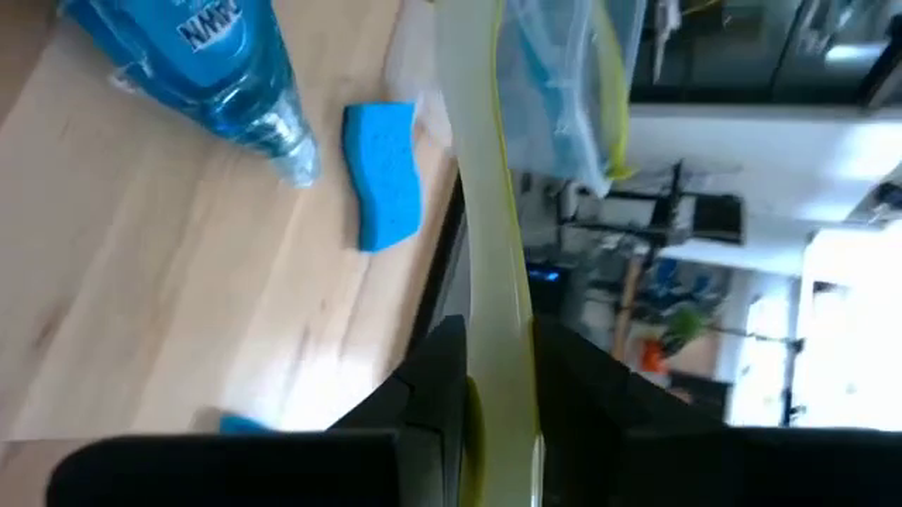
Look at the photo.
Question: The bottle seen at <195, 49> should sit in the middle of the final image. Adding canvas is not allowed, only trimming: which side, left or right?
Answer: right

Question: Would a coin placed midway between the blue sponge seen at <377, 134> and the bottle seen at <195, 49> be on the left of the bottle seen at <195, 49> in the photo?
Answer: no

